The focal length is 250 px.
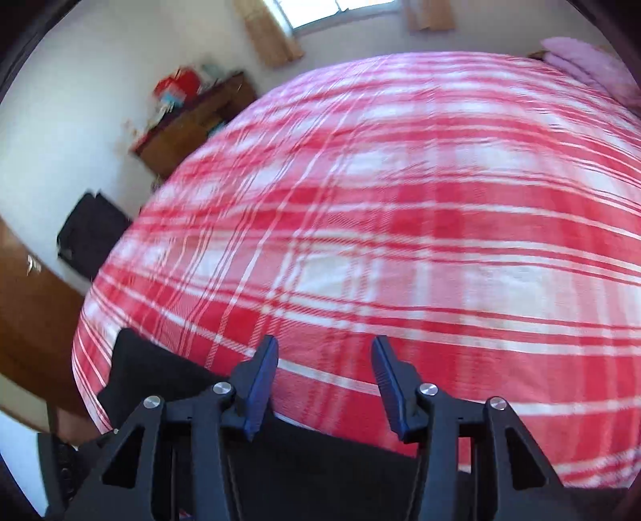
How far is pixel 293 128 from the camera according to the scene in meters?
0.446

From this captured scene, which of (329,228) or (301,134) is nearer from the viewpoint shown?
(329,228)

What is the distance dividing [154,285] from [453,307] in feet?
1.247

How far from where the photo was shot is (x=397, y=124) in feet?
1.023

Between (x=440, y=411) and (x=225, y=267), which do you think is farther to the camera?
(x=225, y=267)

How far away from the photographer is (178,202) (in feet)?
1.466

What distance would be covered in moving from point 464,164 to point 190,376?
1.129ft

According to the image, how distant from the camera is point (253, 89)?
1.803m

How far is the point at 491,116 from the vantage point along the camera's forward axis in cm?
25.2

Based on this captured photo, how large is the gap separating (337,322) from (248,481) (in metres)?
0.139

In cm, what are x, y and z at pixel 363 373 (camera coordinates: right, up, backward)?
(2.8, -6.4, -15.3)

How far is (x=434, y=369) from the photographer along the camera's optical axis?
0.443 ft

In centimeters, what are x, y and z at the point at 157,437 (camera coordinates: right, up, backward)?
(-4.8, -4.7, -4.8)

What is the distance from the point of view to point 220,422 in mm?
60

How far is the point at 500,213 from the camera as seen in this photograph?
0.561ft

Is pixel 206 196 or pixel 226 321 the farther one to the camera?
pixel 206 196

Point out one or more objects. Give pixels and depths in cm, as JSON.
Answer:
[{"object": "cabinet", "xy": [192, 119], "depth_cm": 140.4}]

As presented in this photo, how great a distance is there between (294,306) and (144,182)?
2200 mm
